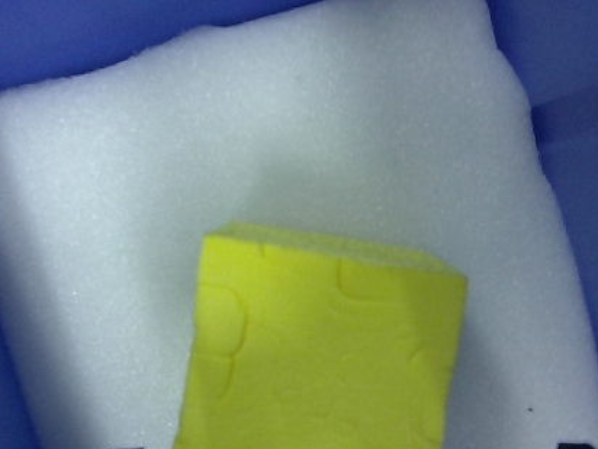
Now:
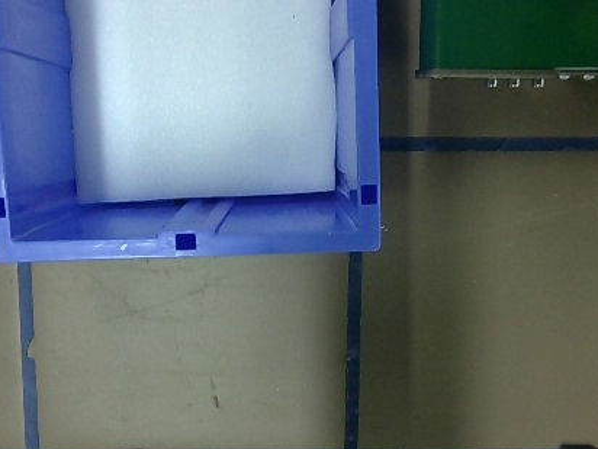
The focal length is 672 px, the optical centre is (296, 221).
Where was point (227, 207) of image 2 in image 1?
out of view
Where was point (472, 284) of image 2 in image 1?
out of view
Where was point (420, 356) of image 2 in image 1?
out of view
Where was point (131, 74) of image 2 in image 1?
out of view
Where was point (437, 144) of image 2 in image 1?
out of view
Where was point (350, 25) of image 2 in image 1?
out of view
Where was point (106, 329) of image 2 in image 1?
out of view
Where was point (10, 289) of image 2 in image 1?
out of view
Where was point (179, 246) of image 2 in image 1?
out of view
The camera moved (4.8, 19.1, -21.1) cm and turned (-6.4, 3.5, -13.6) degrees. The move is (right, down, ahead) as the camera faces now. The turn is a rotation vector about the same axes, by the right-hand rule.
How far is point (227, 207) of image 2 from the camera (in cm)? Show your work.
In image 1: out of view, so can't triangulate
Depth ≈ 43.3 cm
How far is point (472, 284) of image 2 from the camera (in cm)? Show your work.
In image 1: out of view, so can't triangulate
Depth ≈ 50.0 cm
